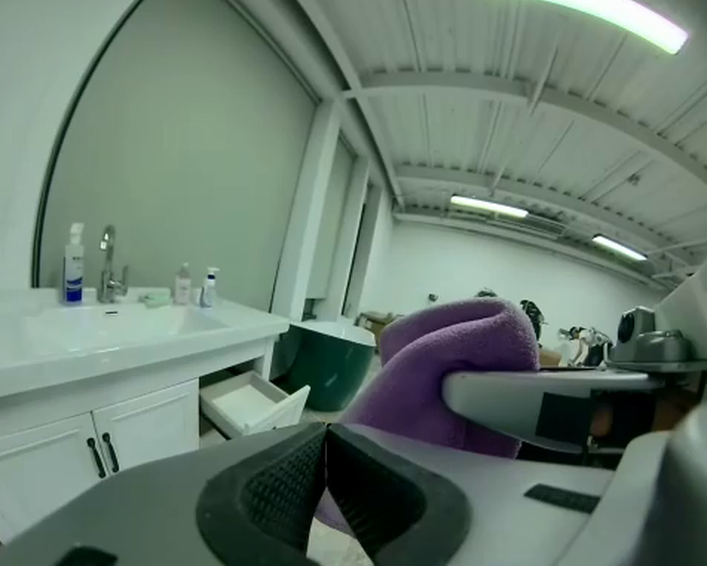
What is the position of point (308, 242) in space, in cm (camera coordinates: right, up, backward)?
(-36.5, 33.4, -181.0)

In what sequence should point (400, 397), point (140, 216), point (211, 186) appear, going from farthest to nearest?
point (211, 186)
point (140, 216)
point (400, 397)

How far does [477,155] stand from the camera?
101.64 inches

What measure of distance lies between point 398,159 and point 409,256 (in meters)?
1.891

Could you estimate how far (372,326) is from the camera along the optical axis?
329.0cm

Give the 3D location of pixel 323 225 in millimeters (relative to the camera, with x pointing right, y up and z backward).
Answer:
(-307, 608, -2308)

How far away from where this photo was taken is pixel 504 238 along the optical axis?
401.4cm

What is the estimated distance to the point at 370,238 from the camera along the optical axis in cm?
344.8

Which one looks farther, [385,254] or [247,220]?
[385,254]

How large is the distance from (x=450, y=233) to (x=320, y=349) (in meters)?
3.900

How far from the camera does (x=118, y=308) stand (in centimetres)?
49.2

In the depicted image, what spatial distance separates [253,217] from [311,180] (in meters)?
0.627

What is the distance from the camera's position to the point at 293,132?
1571 mm

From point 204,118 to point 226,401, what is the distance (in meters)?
1.332

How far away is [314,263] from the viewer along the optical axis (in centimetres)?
230.1

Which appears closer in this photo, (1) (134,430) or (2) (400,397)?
(2) (400,397)

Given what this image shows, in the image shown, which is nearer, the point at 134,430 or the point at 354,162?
the point at 134,430

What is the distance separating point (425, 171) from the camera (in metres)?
3.164

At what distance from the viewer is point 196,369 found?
475mm

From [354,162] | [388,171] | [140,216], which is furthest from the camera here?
[388,171]

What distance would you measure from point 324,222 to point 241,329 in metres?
1.917

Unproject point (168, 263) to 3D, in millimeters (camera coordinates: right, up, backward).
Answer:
(-888, 121, -880)

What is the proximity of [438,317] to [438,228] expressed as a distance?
4674 millimetres
